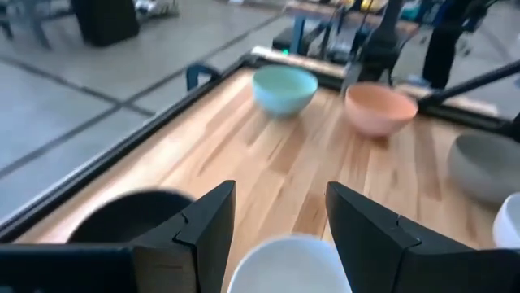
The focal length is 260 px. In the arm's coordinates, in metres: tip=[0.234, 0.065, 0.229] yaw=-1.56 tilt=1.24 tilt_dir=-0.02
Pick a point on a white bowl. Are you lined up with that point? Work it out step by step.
White bowl: at (293, 264)
Where the gripper would land if lowered straight down: below the picture
Offset right in the picture: about 0.042 m
Offset up in the picture: about 0.077 m
Picture right, in the arm's axes = (cos(yaw), sin(yaw)) = (cos(-1.56), sin(-1.56)) = (0.011, -1.000)
Picture up, in the arm's axes = (-sin(yaw), cos(yaw)) = (1.000, 0.011)
Move = offset right * picture right + offset up * picture up = 0.042 * (0.011, -1.000) + 0.077 * (1.000, 0.011) = (0.077, -0.041) m
Goal = tip + move = (0.234, 0.065) + (0.077, -0.041) = (0.311, 0.024) m
Distance to move = sqrt(0.077^2 + (-0.041)^2) = 0.087 m
Lined up (within 0.02 m)? 0.087 >= 0.02, so no
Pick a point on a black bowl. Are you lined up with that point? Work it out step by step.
Black bowl: at (138, 212)
Where the gripper would land if lowered straight down: below the picture
Offset right in the picture: about -0.149 m
Offset up in the picture: about 0.131 m
Picture right, in the arm's axes = (cos(yaw), sin(yaw)) = (cos(-1.56), sin(-1.56)) = (0.011, -1.000)
Picture up, in the arm's axes = (-sin(yaw), cos(yaw)) = (1.000, 0.011)
Move = offset right * picture right + offset up * picture up = -0.149 * (0.011, -1.000) + 0.131 * (1.000, 0.011) = (0.129, 0.150) m
Goal = tip + move = (0.234, 0.065) + (0.129, 0.150) = (0.363, 0.215) m
Distance to move = sqrt(0.129^2 + 0.150^2) = 0.198 m
Lined up (within 0.02 m)? 0.198 >= 0.02, so no
